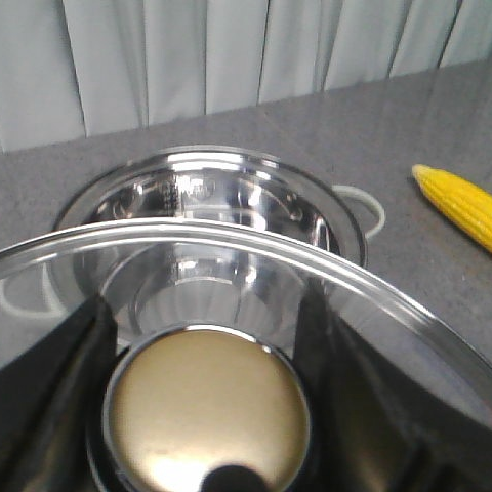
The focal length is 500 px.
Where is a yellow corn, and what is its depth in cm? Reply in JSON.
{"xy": [487, 219], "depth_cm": 54.6}
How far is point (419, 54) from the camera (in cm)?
90.8
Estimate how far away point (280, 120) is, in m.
0.79
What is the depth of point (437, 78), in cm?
91.4
